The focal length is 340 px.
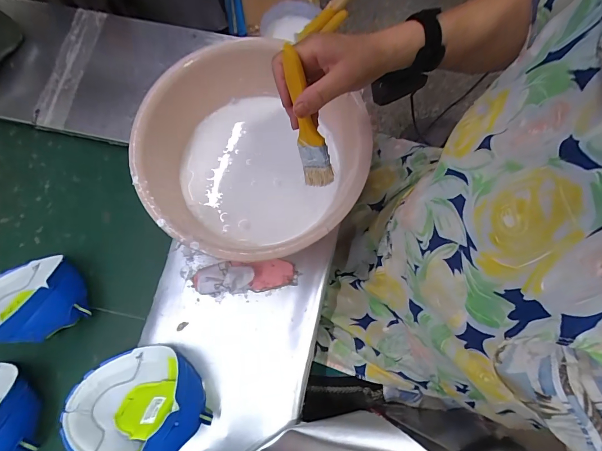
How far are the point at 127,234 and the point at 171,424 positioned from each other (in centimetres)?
32.3

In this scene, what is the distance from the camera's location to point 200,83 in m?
0.505

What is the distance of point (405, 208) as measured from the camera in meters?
0.368

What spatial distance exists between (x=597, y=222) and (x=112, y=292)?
60.7cm

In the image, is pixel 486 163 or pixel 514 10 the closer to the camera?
pixel 486 163

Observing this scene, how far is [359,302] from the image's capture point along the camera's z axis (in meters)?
0.534

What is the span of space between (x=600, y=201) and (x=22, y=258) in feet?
2.424

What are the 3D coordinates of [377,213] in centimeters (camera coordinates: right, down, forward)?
(12.9, -2.1, 58.2)

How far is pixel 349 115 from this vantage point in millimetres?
498

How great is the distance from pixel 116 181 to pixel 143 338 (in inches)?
10.92

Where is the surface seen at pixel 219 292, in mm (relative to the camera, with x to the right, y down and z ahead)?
(-123, 101, 519)

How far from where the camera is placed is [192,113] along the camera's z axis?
1.737 ft

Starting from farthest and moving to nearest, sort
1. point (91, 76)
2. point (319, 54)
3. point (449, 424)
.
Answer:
point (91, 76)
point (449, 424)
point (319, 54)

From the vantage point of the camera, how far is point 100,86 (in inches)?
24.26

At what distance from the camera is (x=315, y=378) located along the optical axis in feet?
1.836

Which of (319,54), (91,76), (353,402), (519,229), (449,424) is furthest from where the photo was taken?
(91,76)

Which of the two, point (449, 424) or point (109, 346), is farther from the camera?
point (109, 346)

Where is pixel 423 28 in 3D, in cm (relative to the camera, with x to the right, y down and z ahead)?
(12.9, -20.7, 36.0)

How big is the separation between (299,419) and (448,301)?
0.973ft

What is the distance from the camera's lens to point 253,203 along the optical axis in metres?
0.529

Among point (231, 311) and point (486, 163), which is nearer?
point (486, 163)

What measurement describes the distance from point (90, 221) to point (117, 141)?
14.3 cm

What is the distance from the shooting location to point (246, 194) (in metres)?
0.534
